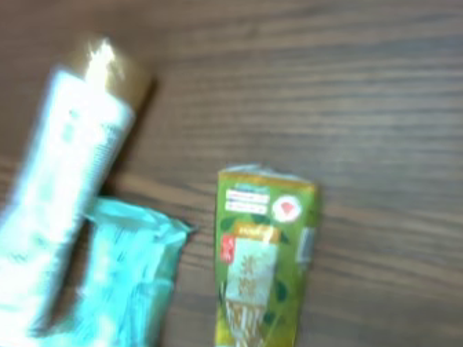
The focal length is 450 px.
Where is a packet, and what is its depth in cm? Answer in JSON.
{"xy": [268, 200], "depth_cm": 24.1}
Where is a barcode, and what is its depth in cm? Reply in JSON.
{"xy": [305, 248], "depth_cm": 25.1}
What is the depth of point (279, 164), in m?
0.286
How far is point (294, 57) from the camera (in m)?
0.281
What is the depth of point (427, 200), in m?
0.272
